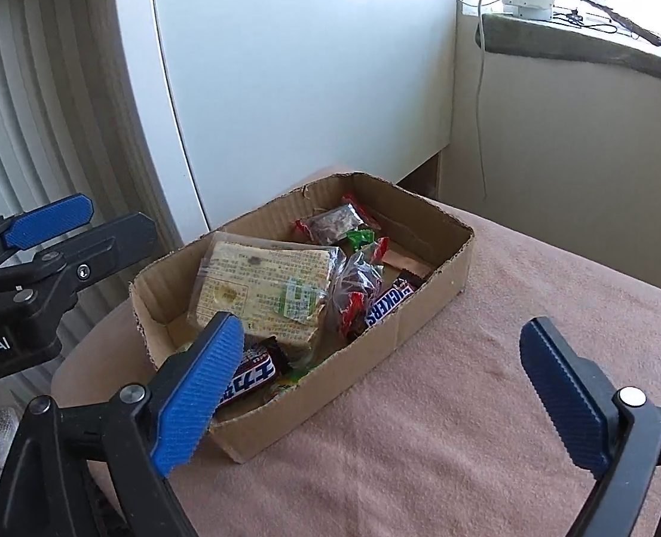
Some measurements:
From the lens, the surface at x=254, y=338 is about 0.270m away.
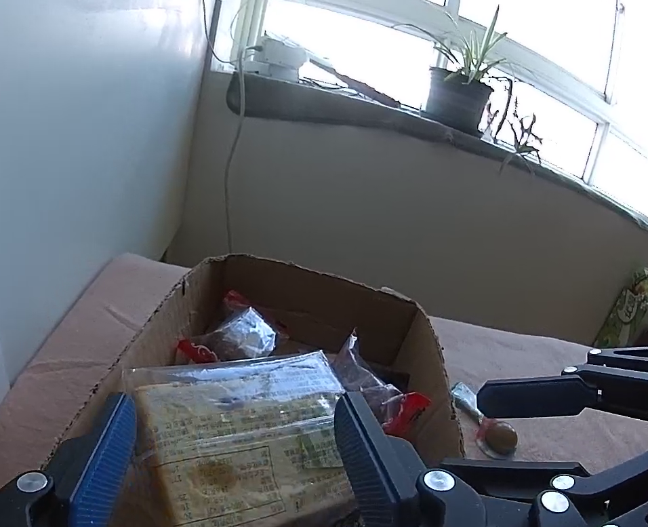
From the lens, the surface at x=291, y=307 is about 0.326m away.
